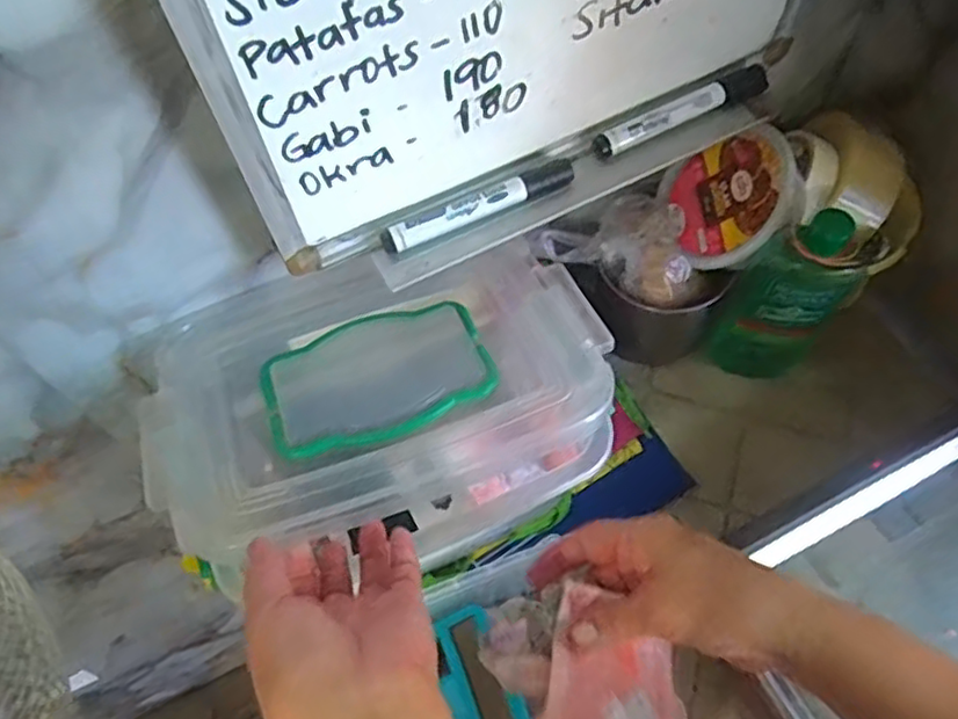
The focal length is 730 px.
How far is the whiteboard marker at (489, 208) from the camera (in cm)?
48.7
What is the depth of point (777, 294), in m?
0.557
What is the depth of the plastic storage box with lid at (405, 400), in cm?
50.4
